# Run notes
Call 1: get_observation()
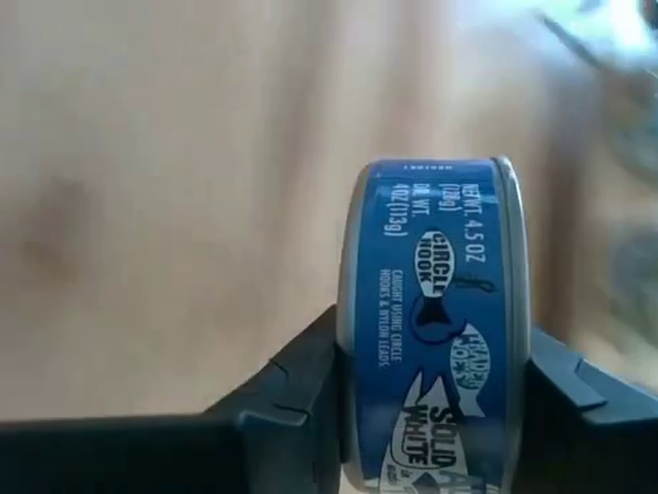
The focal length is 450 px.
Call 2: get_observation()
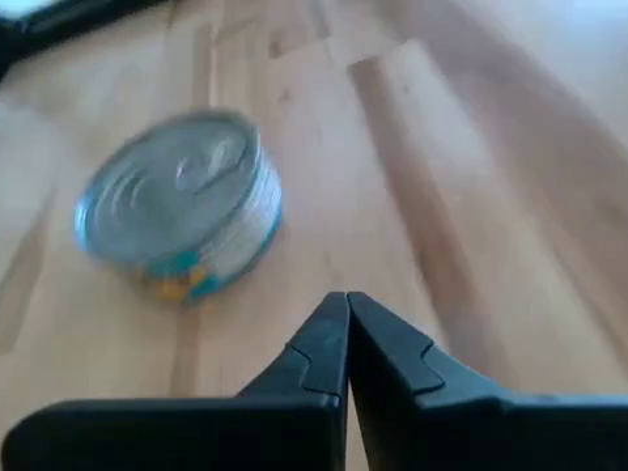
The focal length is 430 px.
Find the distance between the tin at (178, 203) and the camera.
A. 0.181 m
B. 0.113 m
A.
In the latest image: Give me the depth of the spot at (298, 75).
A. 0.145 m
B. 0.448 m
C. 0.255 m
C.
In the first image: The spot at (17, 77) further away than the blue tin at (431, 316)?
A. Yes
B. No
A.
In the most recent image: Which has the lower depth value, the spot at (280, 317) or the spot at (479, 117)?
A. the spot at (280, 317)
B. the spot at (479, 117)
A.
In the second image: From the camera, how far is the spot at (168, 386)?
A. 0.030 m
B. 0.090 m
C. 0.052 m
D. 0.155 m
D.
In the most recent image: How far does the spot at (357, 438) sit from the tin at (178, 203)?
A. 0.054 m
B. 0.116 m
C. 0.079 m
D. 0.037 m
B.
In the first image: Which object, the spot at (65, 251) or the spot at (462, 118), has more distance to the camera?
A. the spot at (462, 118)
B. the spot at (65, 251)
A.
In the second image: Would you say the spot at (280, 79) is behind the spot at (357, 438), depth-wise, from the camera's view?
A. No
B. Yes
B.
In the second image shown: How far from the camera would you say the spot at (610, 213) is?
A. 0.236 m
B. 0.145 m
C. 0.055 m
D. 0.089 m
B.
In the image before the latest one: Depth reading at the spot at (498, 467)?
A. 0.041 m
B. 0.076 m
B.
